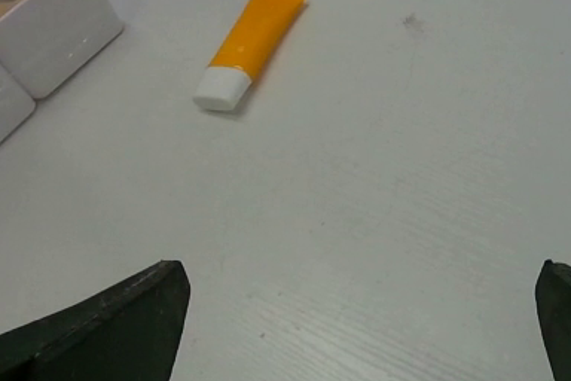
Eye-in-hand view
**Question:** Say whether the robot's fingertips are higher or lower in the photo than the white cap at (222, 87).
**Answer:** lower

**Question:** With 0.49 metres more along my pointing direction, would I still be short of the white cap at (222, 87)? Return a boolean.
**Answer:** false

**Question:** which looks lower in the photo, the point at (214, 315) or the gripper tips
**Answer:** the point at (214, 315)

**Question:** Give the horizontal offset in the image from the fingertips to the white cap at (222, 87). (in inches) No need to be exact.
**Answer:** left: 4 inches

